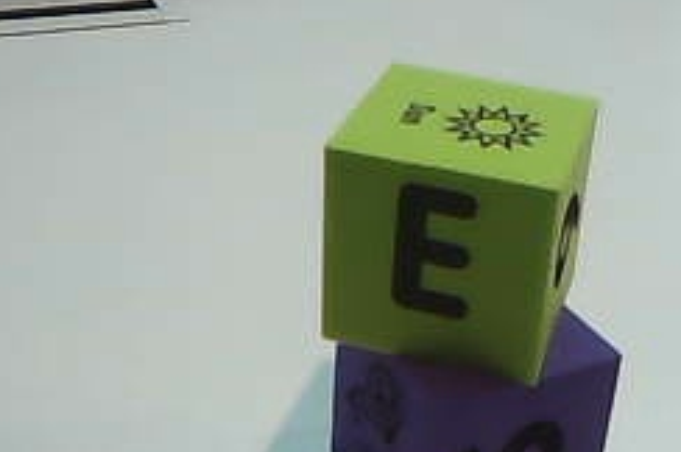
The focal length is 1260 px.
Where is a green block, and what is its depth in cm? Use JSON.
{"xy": [459, 246], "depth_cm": 26.9}
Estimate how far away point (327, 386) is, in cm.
36.5
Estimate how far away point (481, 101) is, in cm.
28.9
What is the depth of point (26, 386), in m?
0.355
